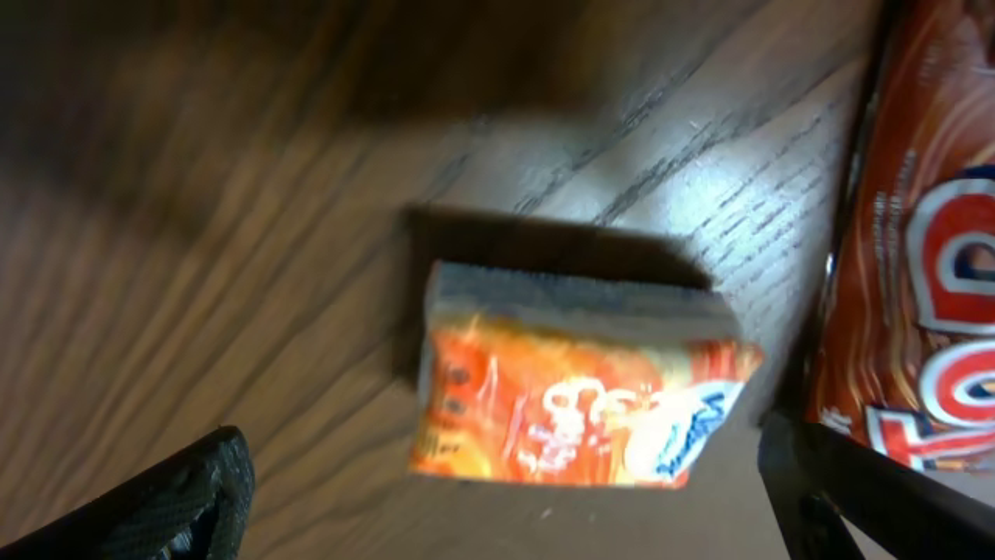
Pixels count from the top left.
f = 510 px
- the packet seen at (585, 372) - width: 2.7 inches.
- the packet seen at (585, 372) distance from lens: 4.1 inches.
